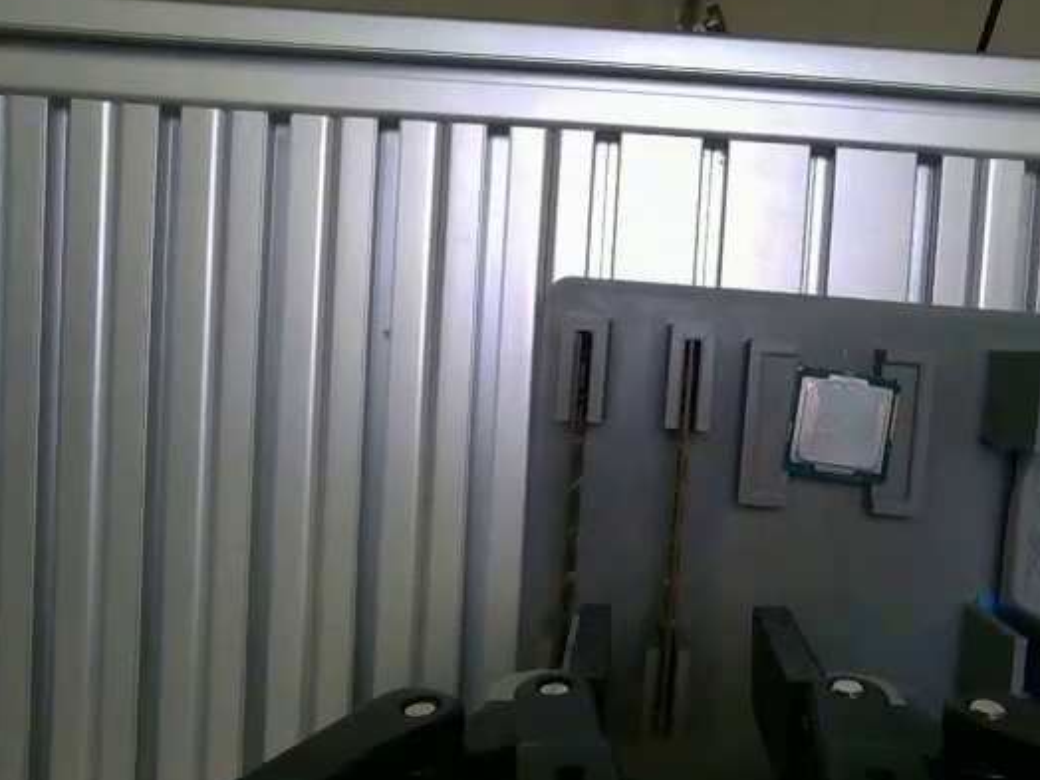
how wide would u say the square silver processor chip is about 33 millimetres
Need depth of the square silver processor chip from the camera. about 267 millimetres
